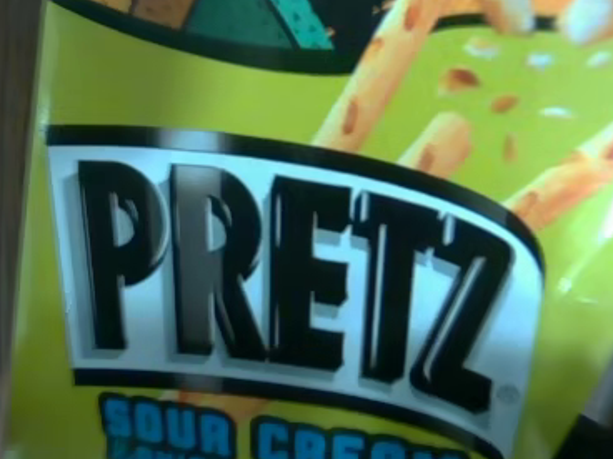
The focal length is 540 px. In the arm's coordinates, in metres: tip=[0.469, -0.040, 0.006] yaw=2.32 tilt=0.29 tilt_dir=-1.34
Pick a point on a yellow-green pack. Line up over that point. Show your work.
Yellow-green pack: at (393, 120)
Spot straight below the gripper: (224, 410)
Gap right in the picture ≈ 0.023 m
Gap up in the picture ≈ 0.054 m
Picture right, in the arm's axes = (cos(yaw), sin(yaw)) = (cos(2.32), sin(2.32)) = (-0.681, 0.732)
Picture up, in the arm's axes = (-sin(yaw), cos(yaw)) = (-0.732, -0.681)
Move = gap right × picture right + gap up × picture up = 0.023 × (-0.681, 0.732) + 0.054 × (-0.732, -0.681) = (-0.055, -0.020) m
New position = tip + move = (0.469, -0.040) + (-0.055, -0.020) = (0.414, -0.060) m
Distance to move = √((-0.055)² + (-0.020)²) = 0.059 m
Lined up to begin with (within 0.02 m)? 0.059 ≥ 0.02, so no
